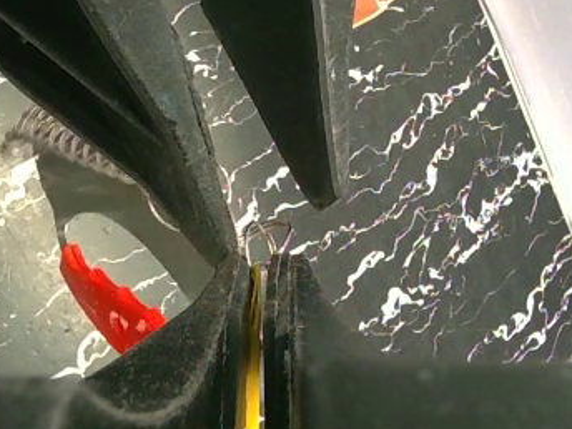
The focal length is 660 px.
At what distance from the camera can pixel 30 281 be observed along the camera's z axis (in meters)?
0.471

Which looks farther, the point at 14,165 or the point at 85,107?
the point at 14,165

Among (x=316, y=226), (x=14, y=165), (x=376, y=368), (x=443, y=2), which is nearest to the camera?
(x=376, y=368)

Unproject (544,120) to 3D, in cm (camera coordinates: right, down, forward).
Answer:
(31.3, -11.4, 78.1)

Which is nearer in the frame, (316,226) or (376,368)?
(376,368)

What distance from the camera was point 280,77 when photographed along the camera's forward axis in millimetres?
171

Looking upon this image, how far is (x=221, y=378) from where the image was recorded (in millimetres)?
86

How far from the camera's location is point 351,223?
0.629 m

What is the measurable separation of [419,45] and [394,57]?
1.54 inches

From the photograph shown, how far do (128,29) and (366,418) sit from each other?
0.104 m

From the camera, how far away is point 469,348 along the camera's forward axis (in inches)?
28.28

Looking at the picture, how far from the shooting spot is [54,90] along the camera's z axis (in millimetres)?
163

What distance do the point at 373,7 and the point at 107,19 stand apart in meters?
0.447

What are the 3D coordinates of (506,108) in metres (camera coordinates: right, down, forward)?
(0.257, -0.123, 0.753)

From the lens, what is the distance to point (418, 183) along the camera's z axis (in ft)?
2.219

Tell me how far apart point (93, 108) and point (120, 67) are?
39 mm

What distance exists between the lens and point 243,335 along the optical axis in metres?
0.121

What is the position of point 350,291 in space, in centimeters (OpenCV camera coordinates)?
(6.1, 7.3, 62.8)

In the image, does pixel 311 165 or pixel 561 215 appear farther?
pixel 561 215

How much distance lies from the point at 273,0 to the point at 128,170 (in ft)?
0.185

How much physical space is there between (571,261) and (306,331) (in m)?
0.809

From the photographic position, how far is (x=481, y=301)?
72.9cm

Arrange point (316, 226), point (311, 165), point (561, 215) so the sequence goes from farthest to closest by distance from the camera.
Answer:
point (561, 215) → point (316, 226) → point (311, 165)
